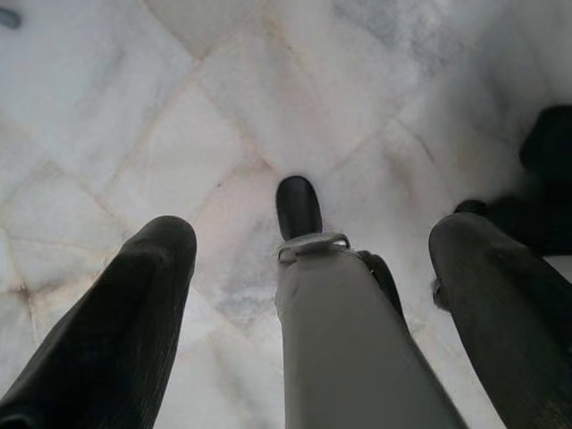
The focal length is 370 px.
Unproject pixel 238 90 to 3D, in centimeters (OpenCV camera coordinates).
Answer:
(-8.7, -19.9, 57.4)

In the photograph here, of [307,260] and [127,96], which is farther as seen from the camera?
[127,96]

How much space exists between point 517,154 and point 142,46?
626 millimetres

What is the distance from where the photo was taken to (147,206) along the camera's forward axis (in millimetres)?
608

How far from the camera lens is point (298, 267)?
25.6 centimetres

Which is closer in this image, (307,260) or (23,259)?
(307,260)

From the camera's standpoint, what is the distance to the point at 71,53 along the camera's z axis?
1.850 feet

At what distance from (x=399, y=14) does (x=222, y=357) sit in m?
0.641

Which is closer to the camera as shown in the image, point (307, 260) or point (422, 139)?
point (307, 260)

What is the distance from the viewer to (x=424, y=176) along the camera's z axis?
0.599 meters

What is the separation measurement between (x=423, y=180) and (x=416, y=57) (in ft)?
0.635

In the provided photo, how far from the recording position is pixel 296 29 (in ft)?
1.833

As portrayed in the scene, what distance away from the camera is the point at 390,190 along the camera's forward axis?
0.602 meters

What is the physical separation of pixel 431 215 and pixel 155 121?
0.480 metres

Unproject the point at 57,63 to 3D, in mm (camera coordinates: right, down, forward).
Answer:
(-373, -242, 567)

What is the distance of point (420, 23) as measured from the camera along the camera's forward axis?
0.559 m

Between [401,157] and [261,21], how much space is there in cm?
30.9

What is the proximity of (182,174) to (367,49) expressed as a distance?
0.357 m

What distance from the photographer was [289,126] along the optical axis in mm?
585

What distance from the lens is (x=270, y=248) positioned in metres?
0.616

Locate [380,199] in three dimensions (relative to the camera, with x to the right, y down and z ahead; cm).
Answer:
(14.6, -2.7, 60.5)
